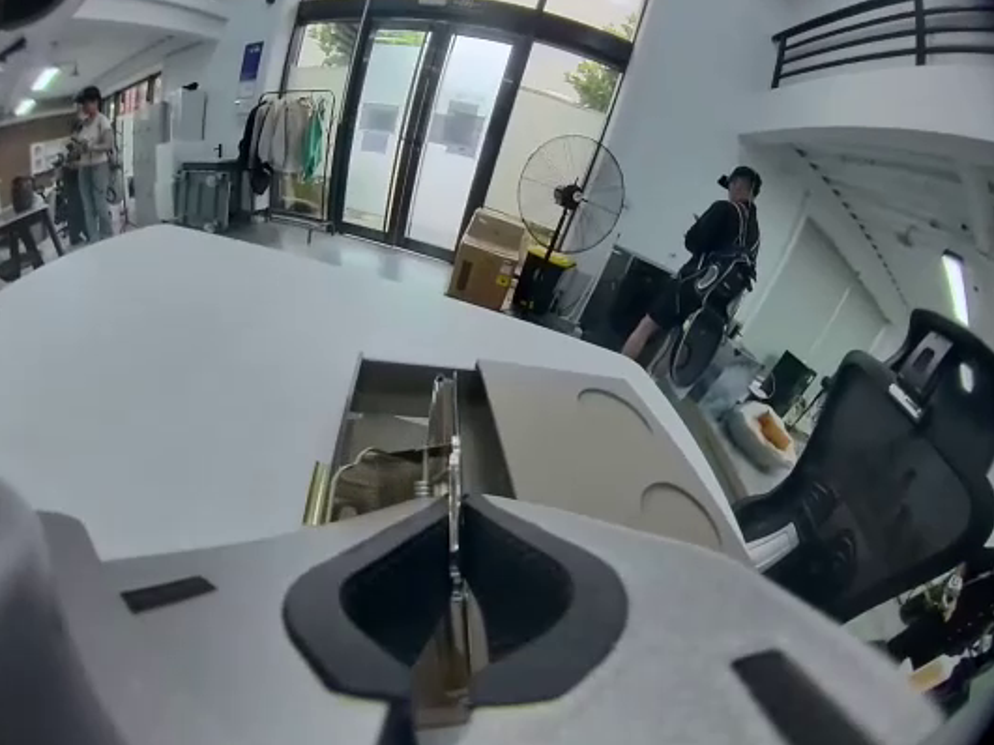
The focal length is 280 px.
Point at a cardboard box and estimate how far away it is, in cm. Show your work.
Position in the image: (485, 257)
Edges: (458, 252), (516, 266)
Size in the image = sqrt((516 - 458)**2 + (266 - 252)**2) = 60 px
Physical size ~ 47.5 cm
Depth = focal length * physical size / size in the image = 280 * 47.5 / 60 = 221.7 cm
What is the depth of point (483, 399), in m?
0.23
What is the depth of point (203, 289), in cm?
29.2
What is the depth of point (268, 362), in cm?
23.2
